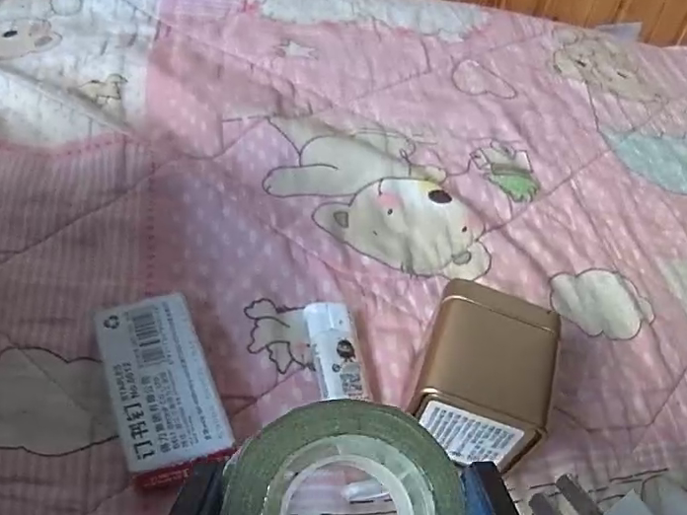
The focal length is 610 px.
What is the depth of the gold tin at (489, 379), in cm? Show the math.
Real span ≈ 4.6 cm
Edge pixels: (422, 359), (551, 398)
Apparent span = sqrt((551 - 422)^2 + (398 - 359)^2) = 135 px
Distance = focal length * real span / apparent span = 610 * 4.6 / 135 = 20.8 cm
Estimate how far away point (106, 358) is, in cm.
20.7
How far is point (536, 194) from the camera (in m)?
0.33
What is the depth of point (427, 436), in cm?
11.9
